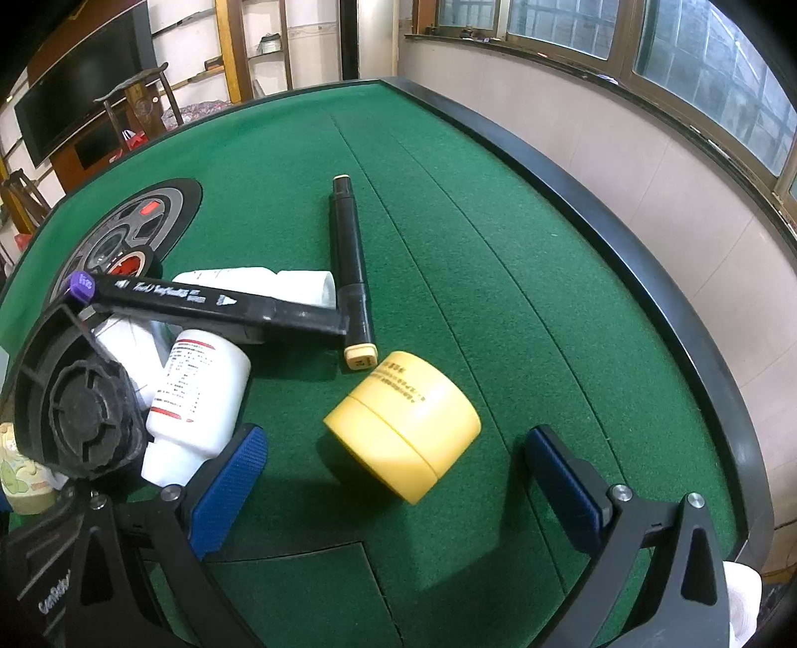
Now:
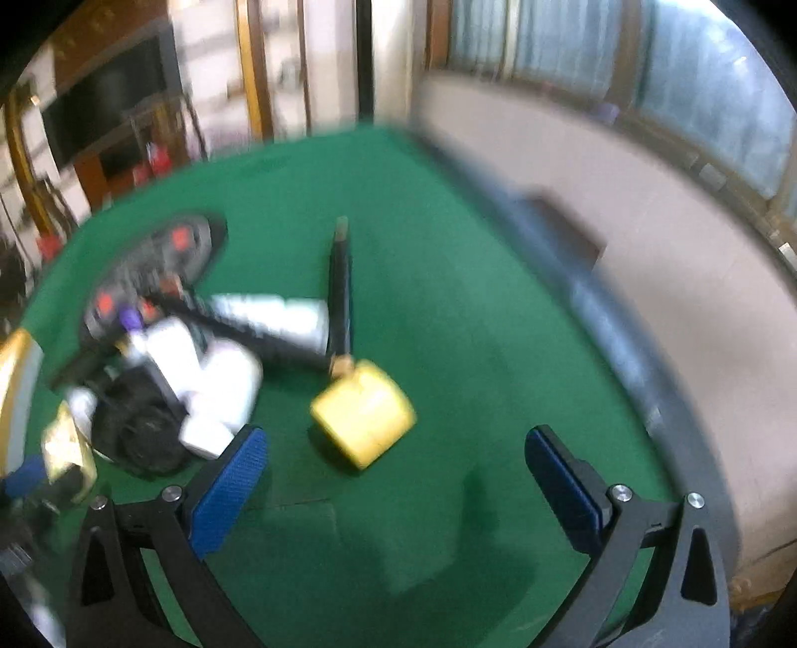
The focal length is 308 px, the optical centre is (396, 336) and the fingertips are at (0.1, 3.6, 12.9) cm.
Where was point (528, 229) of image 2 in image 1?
[558, 183]
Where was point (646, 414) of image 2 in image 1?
[704, 397]
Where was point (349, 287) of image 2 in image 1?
[359, 249]
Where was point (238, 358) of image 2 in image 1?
[214, 356]
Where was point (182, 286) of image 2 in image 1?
[147, 266]
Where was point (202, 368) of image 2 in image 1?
[168, 372]
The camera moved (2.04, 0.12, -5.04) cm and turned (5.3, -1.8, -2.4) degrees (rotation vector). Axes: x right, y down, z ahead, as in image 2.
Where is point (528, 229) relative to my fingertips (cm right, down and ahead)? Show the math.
Match in image 1: (558, 183)
Lens distortion: too large to triangulate
Estimated depth ≈ 27.1 cm
Right of the camera ≈ 13.1 cm
Down from the camera ≈ -10.6 cm
From the fingertips = (right, down, depth) - fingertips = (13.1, -10.6, 27.1) - (0.1, 3.6, 12.9) = (13.0, -14.2, 14.2) cm
Between the fingers? no
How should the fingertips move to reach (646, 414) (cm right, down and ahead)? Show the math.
Match in image 1: (704, 397)
Lens distortion: too large to triangulate
Estimated depth ≈ 15.3 cm
Right of the camera ≈ 17.1 cm
Down from the camera ≈ 5.4 cm
From the fingertips = (right, down, depth) - fingertips = (17.1, 5.4, 15.3) - (0.1, 3.6, 12.9) = (17.0, 1.8, 2.4) cm
Between the fingers? no
